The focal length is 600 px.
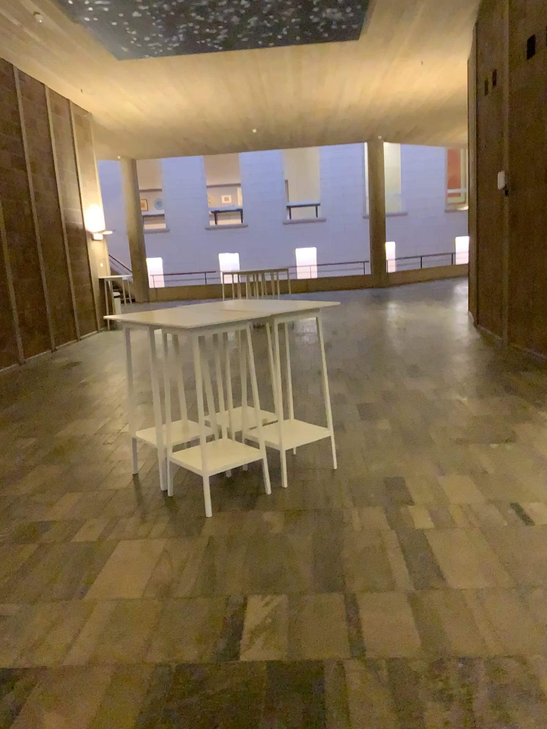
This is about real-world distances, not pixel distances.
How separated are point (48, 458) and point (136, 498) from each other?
1.25 metres

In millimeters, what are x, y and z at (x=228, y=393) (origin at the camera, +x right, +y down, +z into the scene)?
(-310, 255, 4223)

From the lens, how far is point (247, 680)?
7.27 feet

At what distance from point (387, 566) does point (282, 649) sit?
75 cm

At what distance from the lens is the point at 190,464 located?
11.6 ft

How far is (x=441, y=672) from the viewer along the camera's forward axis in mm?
2170

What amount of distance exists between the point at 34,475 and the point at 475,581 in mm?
3188

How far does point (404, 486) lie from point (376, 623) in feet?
4.67

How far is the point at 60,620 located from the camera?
8.69ft

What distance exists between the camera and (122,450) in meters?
4.91

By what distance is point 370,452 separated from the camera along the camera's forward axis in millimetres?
4449

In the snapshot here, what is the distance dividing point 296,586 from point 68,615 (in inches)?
40.4

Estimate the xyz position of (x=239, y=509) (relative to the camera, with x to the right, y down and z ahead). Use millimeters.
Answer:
(-200, 929, 3666)

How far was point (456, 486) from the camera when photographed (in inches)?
147

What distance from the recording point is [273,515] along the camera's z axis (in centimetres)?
355

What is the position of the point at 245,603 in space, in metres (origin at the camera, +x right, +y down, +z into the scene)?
(-0.12, 1.10, 2.68)

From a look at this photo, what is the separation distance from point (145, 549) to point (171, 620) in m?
0.69

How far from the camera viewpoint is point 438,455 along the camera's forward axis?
4.26 meters
